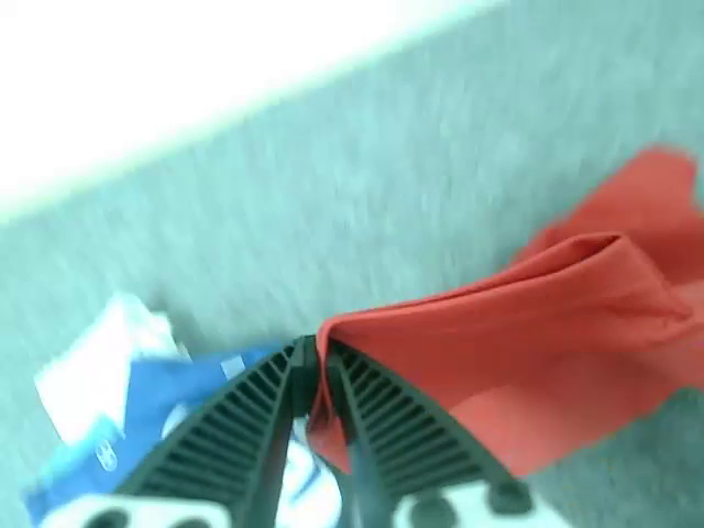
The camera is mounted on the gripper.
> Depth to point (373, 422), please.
10 cm
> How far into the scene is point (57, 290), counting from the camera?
47 cm
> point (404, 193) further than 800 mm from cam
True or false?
False
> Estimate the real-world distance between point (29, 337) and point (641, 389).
50 cm
